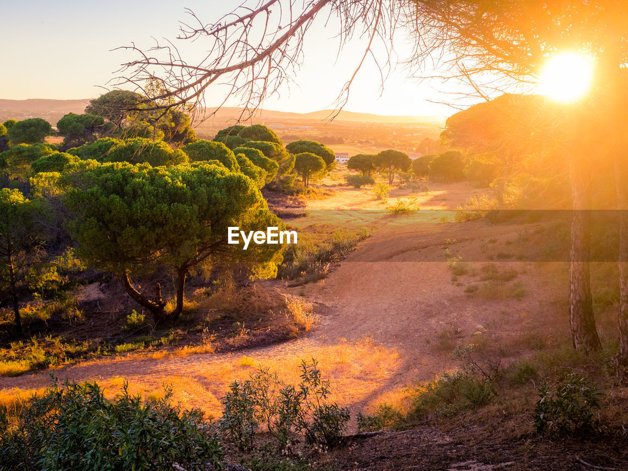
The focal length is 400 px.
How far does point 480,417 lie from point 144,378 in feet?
22.1

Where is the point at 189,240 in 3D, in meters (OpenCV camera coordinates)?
(-3.85, 0.15, 12.28)

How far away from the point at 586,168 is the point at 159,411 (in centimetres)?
755

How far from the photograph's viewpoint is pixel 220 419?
17.8 feet

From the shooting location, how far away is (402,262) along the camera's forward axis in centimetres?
1812

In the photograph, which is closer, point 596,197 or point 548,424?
point 548,424

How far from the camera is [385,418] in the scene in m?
6.06

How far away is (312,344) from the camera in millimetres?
11594

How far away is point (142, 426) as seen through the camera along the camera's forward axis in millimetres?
2560

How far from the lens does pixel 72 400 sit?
117 inches

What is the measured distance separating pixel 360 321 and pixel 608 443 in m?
10.1

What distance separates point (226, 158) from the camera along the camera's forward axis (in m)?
24.4

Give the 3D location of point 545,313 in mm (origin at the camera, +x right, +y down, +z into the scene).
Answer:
(6337, 2142, 10785)

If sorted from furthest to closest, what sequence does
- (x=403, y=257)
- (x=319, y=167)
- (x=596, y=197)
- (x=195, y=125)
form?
1. (x=319, y=167)
2. (x=403, y=257)
3. (x=596, y=197)
4. (x=195, y=125)

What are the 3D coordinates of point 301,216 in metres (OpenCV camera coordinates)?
(-0.99, -1.48, 31.31)

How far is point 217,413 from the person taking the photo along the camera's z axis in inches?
272

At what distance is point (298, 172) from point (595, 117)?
4214cm

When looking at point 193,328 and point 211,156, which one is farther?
point 211,156

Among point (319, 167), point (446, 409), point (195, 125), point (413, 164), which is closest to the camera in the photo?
point (195, 125)

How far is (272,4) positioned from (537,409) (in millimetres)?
4236

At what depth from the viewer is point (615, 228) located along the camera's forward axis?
13.1 meters

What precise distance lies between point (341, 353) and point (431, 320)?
362cm

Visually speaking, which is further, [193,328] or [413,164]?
[413,164]
